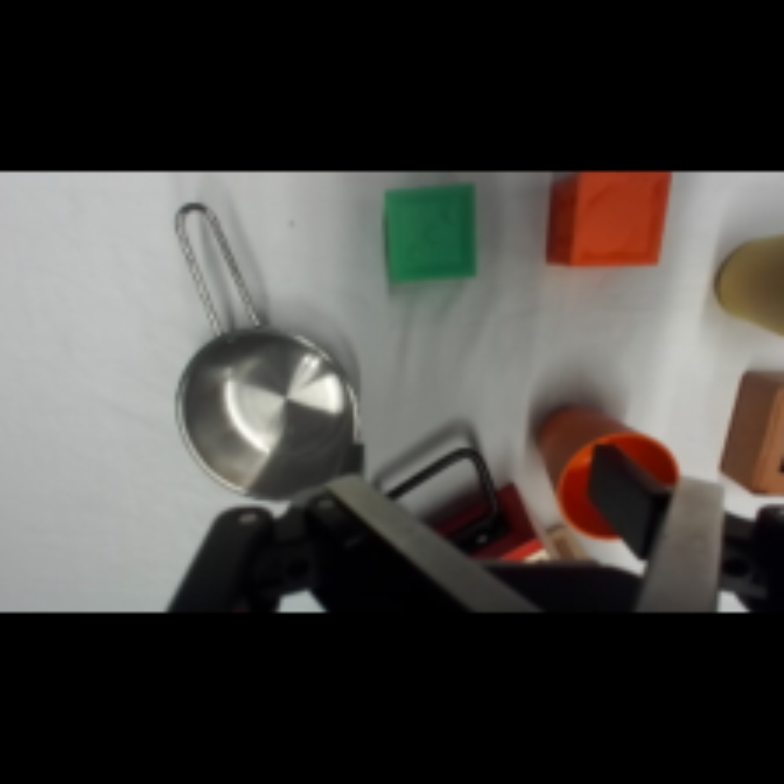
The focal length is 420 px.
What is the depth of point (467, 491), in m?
0.364
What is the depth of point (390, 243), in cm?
26.3
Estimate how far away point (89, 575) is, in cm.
40.6
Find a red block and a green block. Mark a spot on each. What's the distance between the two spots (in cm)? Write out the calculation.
Red block: pixel (607, 218), depth: about 25.5 cm
Green block: pixel (432, 232), depth: about 26.2 cm
Gap in the image plane: about 10.5 cm
Depth gap = 26.2 - 25.5 = 0.7 cm
Total distance = sqrt(gap in the image plane^2 + depth gap^2) = sqrt(10.5^2 + 0.7^2) = 10.5 cm
